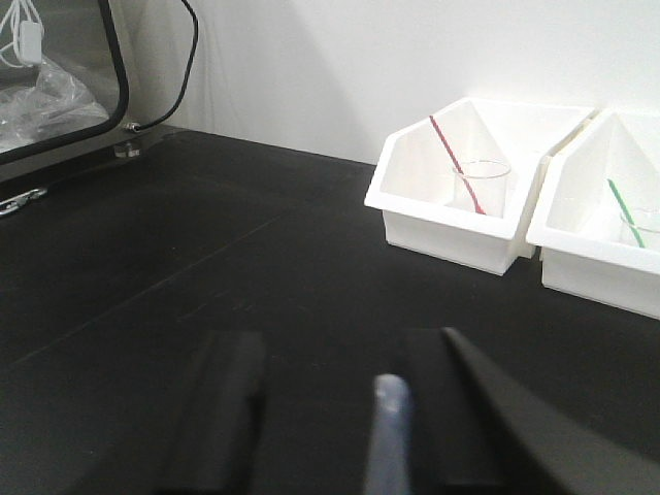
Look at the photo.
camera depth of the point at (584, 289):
17.1 inches
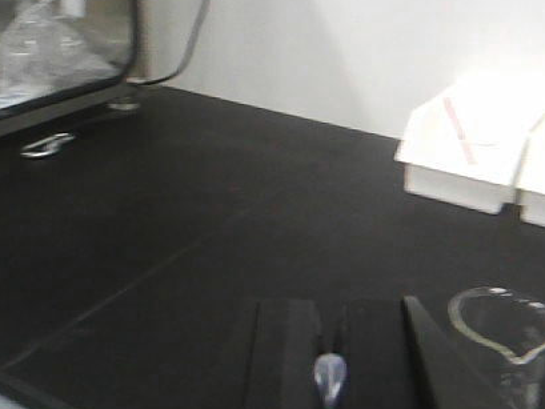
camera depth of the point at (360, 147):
42.2 inches
